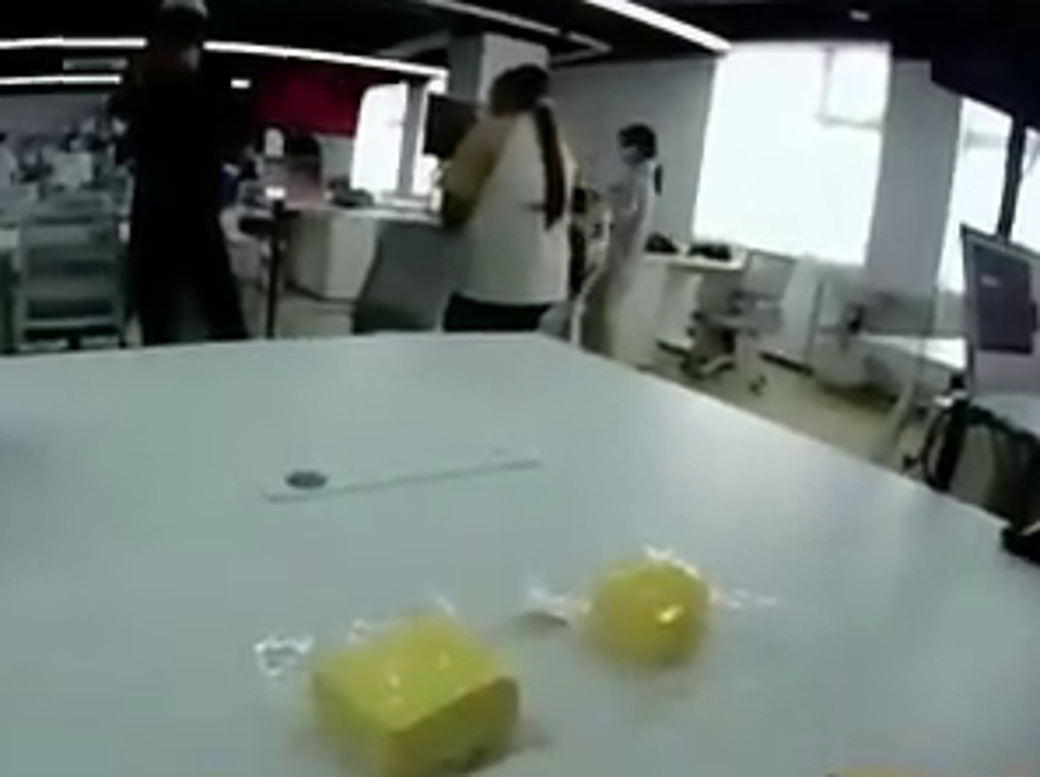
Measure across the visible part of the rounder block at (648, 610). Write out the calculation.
True size ≈ 7.7 cm
Edges: (598, 585), (701, 636)
Apparent size = √((701 − 598)² + (636 − 585)²) = 115 px
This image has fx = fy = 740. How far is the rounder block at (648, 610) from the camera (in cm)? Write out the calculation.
Depth = focal length × true size ÷ apparent size = 740 × 7.7 ÷ 115 = 49.5 cm
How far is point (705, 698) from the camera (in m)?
0.431
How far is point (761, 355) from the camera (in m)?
5.054
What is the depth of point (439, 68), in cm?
671.1
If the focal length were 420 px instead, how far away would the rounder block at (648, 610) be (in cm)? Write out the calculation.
Depth = focal length × true size ÷ apparent size = 420 × 7.7 ÷ 115 = 28.1 cm
